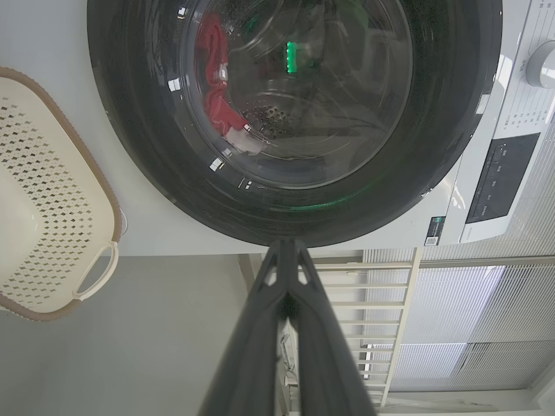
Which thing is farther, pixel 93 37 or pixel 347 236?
pixel 347 236

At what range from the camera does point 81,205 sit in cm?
47.0

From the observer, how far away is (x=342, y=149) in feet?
1.352

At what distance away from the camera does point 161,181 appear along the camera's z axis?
1.314ft

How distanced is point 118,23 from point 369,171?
0.355 metres

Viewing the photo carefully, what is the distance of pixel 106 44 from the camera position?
0.314 m

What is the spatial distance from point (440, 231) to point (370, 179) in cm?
18.7

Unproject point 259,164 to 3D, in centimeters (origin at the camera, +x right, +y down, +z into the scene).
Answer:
(-2.7, -7.0, 45.1)

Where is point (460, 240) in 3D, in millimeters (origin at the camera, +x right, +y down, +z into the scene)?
(325, 57, 480)

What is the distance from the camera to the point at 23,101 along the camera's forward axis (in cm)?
35.4

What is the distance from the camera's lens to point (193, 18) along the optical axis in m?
0.343

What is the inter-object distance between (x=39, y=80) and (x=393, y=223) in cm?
57.6

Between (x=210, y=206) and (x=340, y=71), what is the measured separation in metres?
0.267

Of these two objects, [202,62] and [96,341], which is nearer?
[202,62]

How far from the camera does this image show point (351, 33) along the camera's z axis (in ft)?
1.114

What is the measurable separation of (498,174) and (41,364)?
80.6cm

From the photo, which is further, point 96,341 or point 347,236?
point 96,341

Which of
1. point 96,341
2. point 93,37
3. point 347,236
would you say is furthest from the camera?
point 96,341

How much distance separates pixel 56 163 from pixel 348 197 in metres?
0.445

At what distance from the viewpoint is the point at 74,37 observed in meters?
0.347

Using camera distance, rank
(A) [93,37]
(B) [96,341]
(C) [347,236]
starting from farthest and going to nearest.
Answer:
(B) [96,341] → (C) [347,236] → (A) [93,37]

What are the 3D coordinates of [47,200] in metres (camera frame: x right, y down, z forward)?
(-0.380, -0.012, 0.463)

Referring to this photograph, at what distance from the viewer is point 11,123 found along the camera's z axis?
379 millimetres
